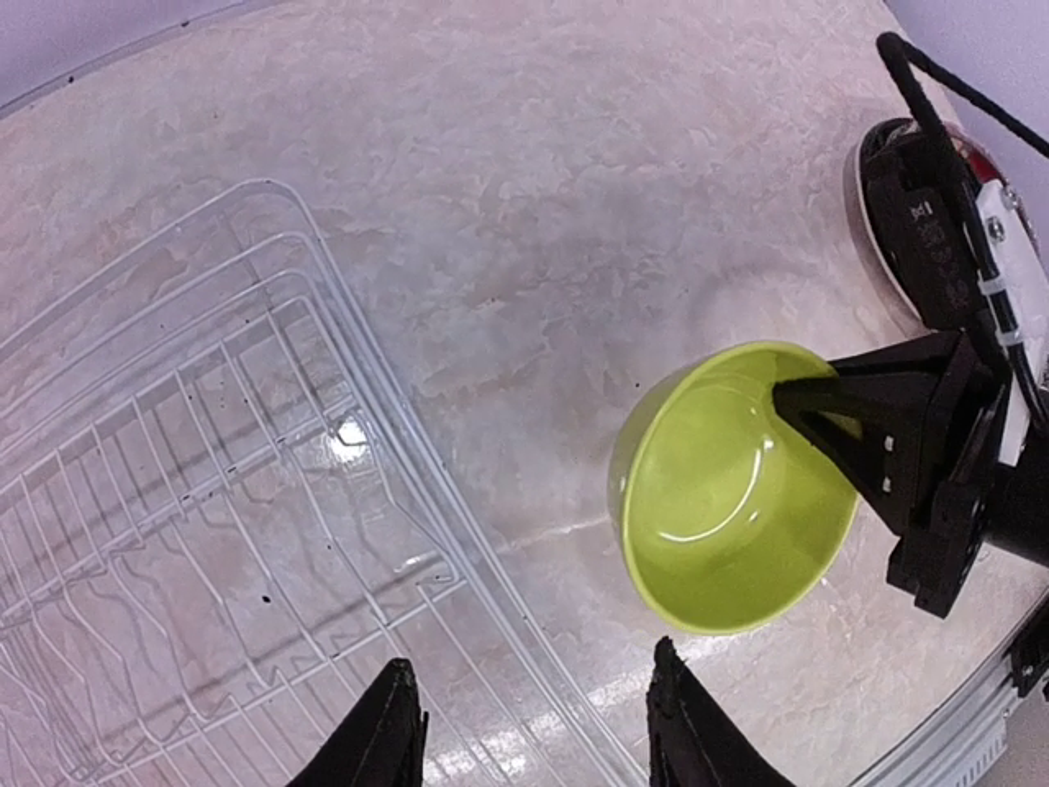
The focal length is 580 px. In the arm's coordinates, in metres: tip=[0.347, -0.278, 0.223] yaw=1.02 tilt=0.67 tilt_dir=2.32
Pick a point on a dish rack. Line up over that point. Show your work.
Dish rack: at (238, 525)
Spot straight below the gripper: (450, 562)
Gap right in the image ≈ -0.117 m
Gap up in the image ≈ 0.019 m
Image right, in the arm's axes = (cos(yaw), sin(yaw)) = (cos(1.02), sin(1.02)) = (0.523, 0.852)
Image up, in the arm's axes = (-sin(yaw), cos(yaw)) = (-0.852, 0.523)
Move = gap right · image right + gap up · image up = -0.117 · (0.523, 0.852) + 0.019 · (-0.852, 0.523) = (-0.077, -0.090) m
Goal = tip + move = (0.347, -0.278) + (-0.077, -0.090) = (0.270, -0.368) m
Distance to move = √((-0.077)² + (-0.090)²) = 0.118 m
Lined up before the move (within 0.02 m)? 0.118 ≥ 0.02, so no
